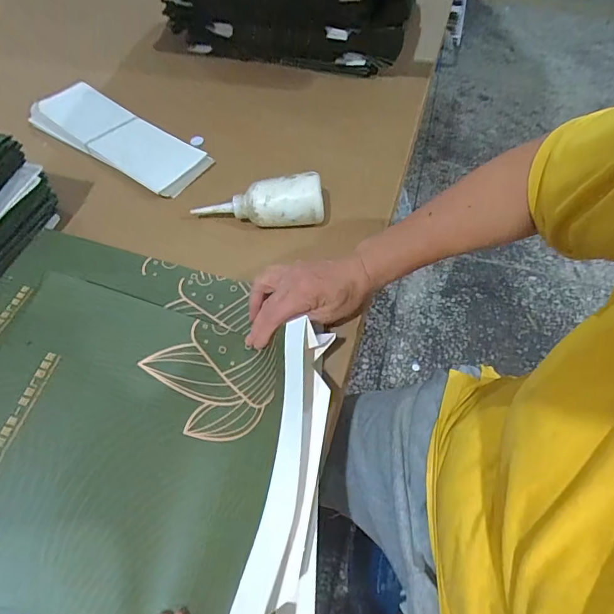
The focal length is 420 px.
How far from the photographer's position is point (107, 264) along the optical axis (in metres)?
0.500

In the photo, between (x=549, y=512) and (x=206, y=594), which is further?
(x=206, y=594)

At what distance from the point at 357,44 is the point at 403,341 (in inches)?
31.89

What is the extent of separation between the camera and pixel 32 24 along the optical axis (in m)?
0.615

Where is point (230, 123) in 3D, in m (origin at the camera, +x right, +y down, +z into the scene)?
(-0.146, -0.347, 0.795)

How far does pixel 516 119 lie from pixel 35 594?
2170mm

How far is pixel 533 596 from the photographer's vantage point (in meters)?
0.215

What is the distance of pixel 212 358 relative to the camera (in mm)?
437

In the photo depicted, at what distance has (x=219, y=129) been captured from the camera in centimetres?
80.9

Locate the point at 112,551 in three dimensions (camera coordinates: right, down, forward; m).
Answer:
(-0.160, 0.200, 0.343)

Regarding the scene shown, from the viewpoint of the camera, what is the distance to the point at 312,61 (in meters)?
0.703

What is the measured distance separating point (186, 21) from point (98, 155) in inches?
11.13

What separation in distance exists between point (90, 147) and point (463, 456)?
61.1 cm

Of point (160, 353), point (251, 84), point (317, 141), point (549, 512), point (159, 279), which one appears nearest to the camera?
point (549, 512)

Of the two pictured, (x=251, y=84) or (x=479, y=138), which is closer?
(x=251, y=84)

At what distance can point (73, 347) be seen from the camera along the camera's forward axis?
1.317 ft

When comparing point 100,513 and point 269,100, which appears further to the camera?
point 269,100

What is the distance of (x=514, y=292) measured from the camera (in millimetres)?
1345

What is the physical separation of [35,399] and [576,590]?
0.405m

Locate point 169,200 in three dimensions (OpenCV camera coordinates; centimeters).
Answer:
(-18.2, -14.1, 55.6)

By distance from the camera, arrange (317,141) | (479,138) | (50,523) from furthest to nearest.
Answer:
(479,138) > (317,141) > (50,523)

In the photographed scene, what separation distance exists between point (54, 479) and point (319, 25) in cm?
66.2

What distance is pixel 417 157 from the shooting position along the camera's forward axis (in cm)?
164.5
